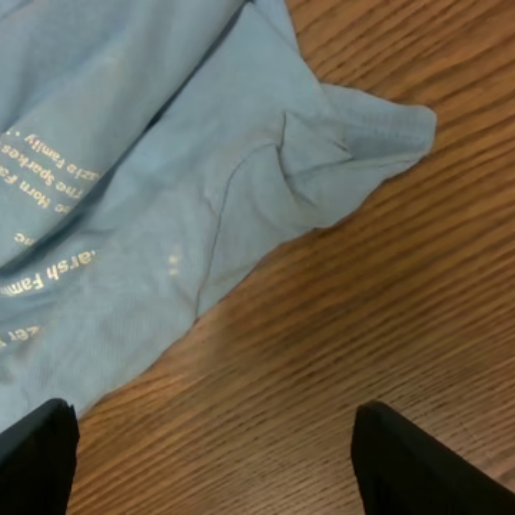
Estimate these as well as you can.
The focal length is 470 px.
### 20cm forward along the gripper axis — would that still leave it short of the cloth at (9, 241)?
no

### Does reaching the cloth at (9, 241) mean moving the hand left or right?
left

